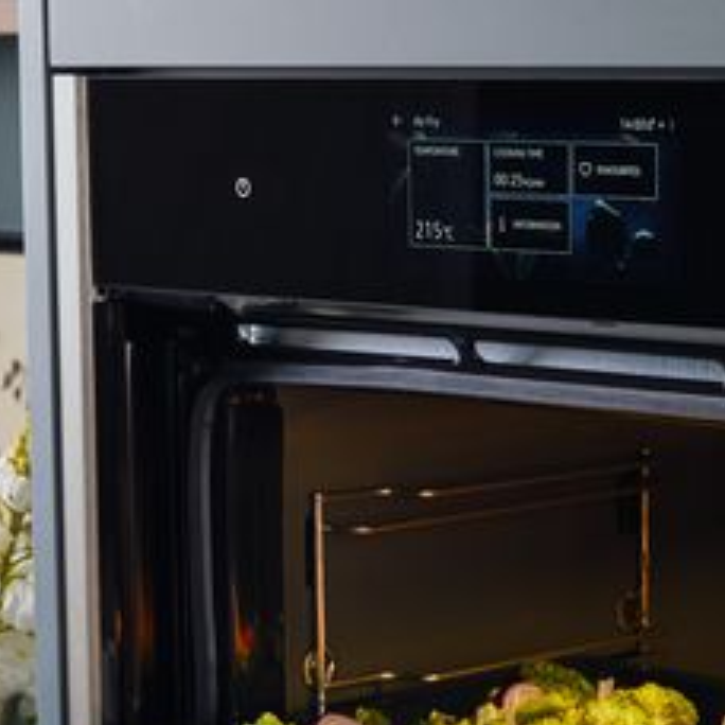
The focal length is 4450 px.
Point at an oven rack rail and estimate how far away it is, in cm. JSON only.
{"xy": [475, 510], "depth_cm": 249.1}
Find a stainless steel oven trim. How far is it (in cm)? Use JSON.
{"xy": [77, 497], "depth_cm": 240.3}
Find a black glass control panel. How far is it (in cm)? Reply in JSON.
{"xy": [615, 201], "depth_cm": 212.7}
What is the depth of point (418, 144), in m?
2.21
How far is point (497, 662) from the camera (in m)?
2.53
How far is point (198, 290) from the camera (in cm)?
232.5
